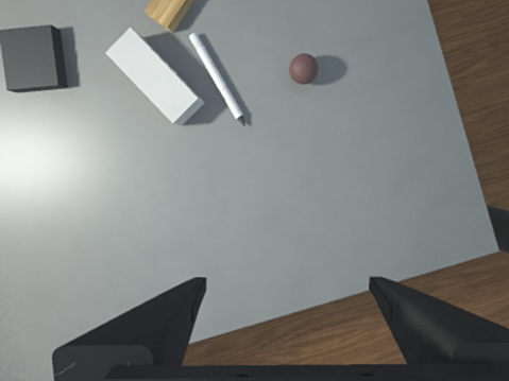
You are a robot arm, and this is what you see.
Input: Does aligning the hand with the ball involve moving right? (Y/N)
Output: Y
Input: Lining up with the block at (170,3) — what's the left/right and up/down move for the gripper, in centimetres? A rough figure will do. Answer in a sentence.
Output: To point right at the block at (170,3), I need to shift 14 centimeters to the left and 25 centimeters up.
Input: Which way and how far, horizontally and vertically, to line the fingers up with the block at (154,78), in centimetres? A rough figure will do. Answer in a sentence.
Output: To center the block at (154,78) on the tool axis, the gripper moves 16 centimeters to the left and 15 centimeters up.
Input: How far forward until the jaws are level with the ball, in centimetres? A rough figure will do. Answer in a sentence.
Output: To be level with the ball, the gripper must still advance 27 centimeters.
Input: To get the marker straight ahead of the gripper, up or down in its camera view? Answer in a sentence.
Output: In the gripper's camera frame, the direction toward the marker is up.
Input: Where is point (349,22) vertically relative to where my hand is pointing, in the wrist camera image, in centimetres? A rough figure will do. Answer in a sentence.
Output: Measured in the wrist cam image, point (349,22)'s vertical distance from the end effector's aim line is 23 centimeters up.
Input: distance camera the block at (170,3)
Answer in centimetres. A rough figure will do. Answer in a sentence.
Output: The z-distance from the camera to the block at (170,3) is 43 centimeters.
